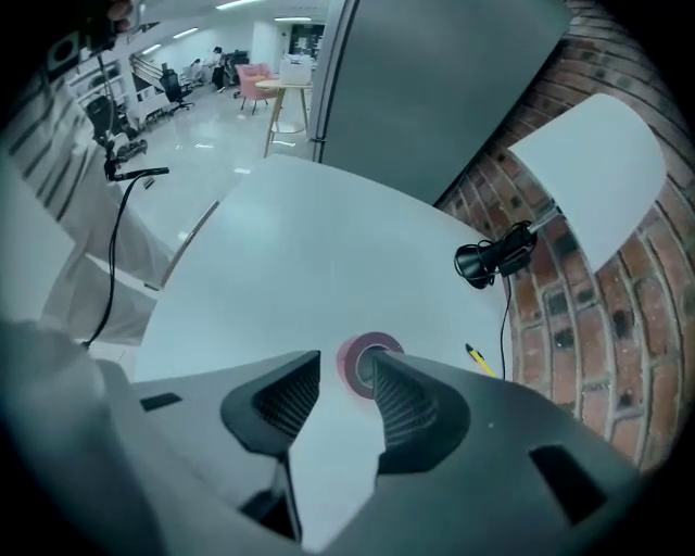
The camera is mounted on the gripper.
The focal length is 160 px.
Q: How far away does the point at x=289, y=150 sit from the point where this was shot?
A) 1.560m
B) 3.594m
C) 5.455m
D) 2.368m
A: A
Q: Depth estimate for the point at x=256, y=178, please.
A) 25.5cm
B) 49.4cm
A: A
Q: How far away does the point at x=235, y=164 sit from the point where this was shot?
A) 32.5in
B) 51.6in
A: B
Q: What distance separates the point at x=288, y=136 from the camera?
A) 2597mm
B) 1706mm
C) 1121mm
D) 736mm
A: B
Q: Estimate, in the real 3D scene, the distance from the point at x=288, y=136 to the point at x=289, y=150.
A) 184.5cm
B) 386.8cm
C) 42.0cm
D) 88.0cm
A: C
